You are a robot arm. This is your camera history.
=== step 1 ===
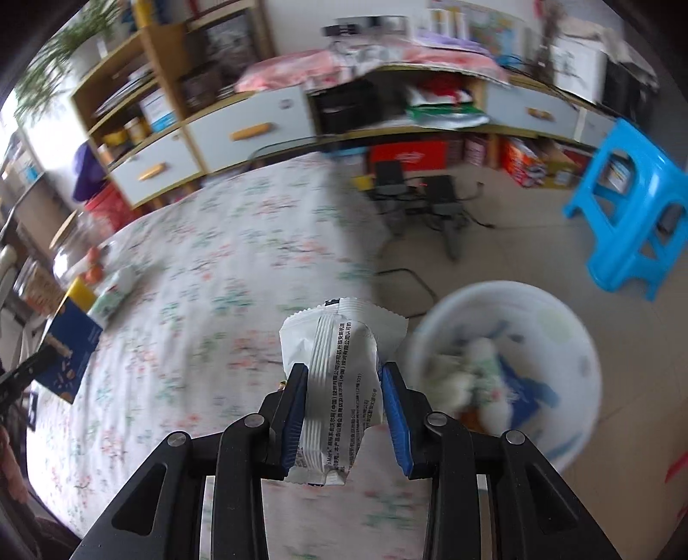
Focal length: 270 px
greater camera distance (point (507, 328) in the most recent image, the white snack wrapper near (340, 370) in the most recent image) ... point (507, 328) in the most recent image
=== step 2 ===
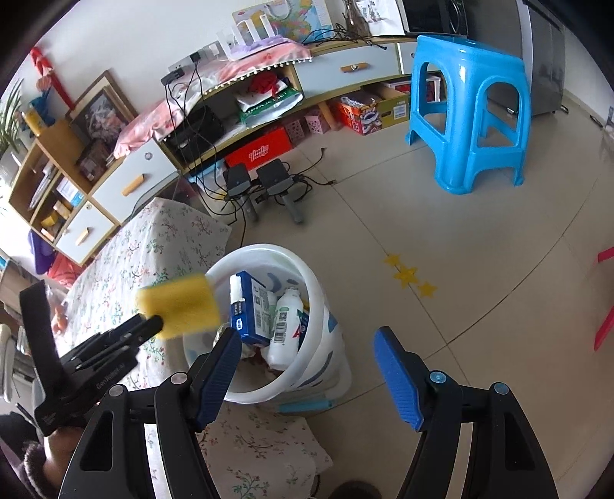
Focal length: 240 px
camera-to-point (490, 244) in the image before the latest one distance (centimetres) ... 64
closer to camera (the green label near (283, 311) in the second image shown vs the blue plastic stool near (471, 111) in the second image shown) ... green label
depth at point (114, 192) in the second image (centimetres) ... 66
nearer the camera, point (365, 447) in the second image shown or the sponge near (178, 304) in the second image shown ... sponge near (178, 304) in the second image shown
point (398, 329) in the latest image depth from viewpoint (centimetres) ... 48
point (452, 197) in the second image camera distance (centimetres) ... 60
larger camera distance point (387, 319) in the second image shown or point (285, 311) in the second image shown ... point (387, 319) in the second image shown
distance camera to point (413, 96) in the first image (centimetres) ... 63
